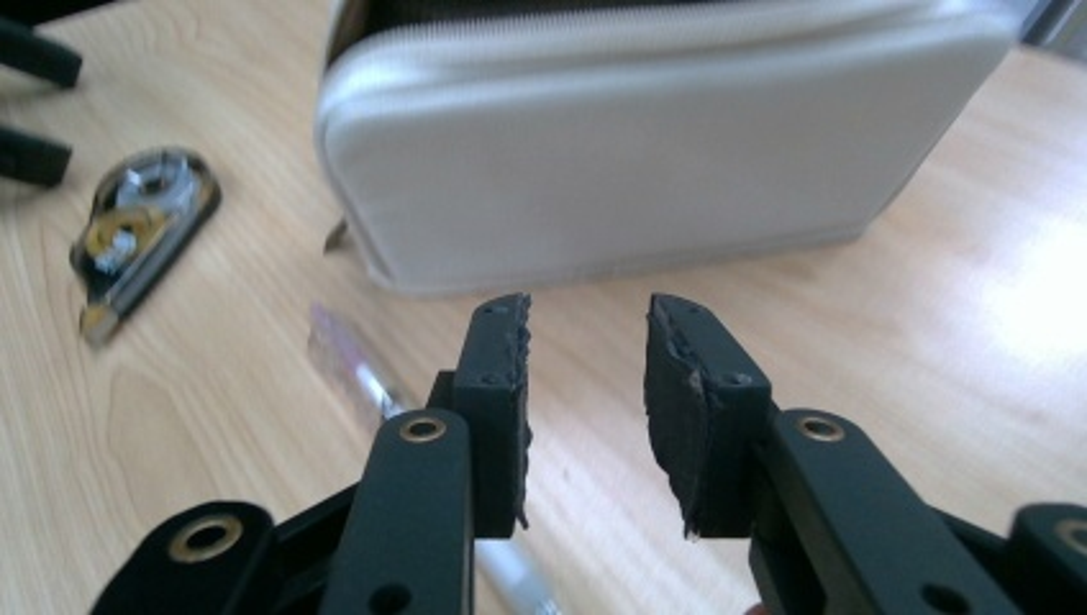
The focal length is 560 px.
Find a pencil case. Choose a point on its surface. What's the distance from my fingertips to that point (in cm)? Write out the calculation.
Where the fingertips would meet: pixel (586, 339), depth ≈ 11.2 cm
Pencil case: pixel (642, 142), depth ≈ 16.2 cm
Ahead = object depth − fingertip depth = 16.2 − 11.2 = 5.0 cm
Right of the fingertips ≈ 2.0 cm
Down from the fingertips ≈ -5.5 cm
Total distance = √(ahead² + right² + down²) = √(5.0² + 2.0² + (-5.5)²) = 7.7 cm
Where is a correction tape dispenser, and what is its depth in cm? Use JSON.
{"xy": [137, 231], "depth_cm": 22.9}
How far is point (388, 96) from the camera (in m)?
0.139
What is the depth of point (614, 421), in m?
0.187
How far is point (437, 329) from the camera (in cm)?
21.1
